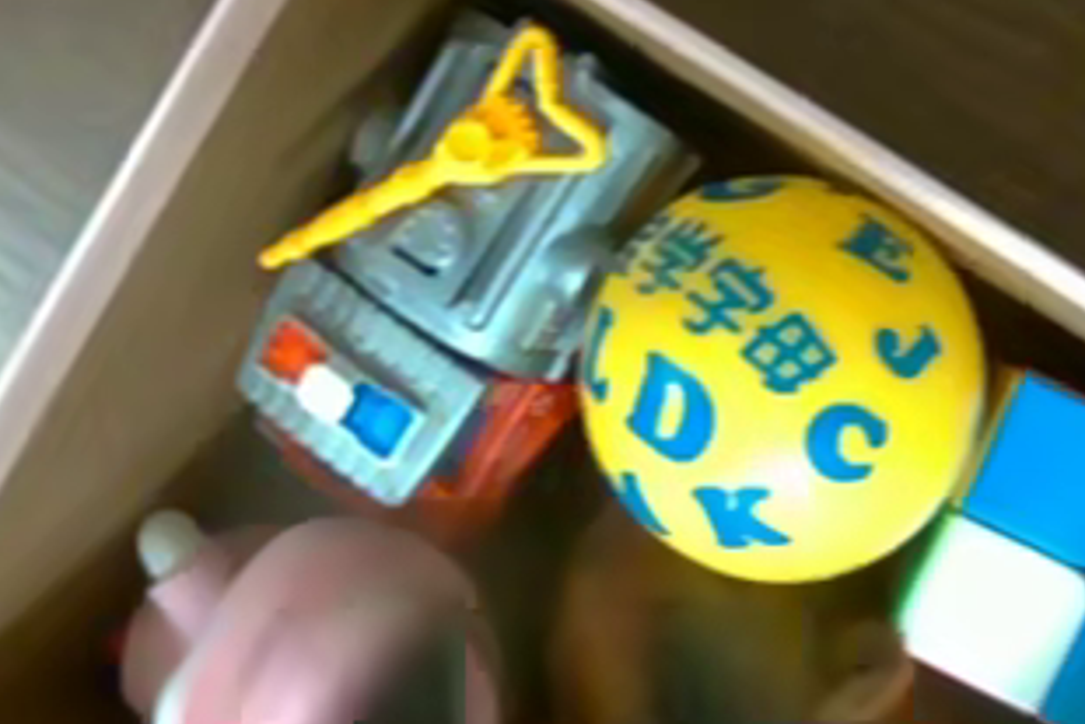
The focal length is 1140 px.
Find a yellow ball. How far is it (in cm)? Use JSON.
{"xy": [782, 341], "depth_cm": 16.4}
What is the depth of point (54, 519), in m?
0.201
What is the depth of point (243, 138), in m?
0.178
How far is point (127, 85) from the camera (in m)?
0.283
